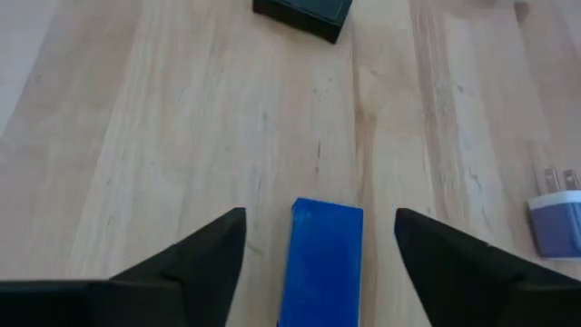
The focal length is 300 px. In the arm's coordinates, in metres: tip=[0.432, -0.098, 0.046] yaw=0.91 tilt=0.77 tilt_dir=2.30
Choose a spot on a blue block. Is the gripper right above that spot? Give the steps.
Blue block: at (323, 263)
Spot straight below the gripper: (303, 232)
Error right in the image ~ 0.008 m
Error up in the image ~ -0.014 m
Image right, in the arm's axes = (cos(yaw), sin(yaw)) = (cos(0.91), sin(0.91)) = (0.614, 0.790)
Image up, in the arm's axes = (-sin(yaw), cos(yaw)) = (-0.790, 0.614)
Move = error right * image right + error up * image up = 0.008 * (0.614, 0.790) + (-0.014) * (-0.790, 0.614) = (0.016, -0.002) m
Target = tip + move = (0.432, -0.098) + (0.016, -0.002) = (0.448, -0.100) m
Length of the move = sqrt(0.016**2 + (-0.002)**2) = 0.016 m
Lined up (within 0.02 m)? 0.016 < 0.02, so yes
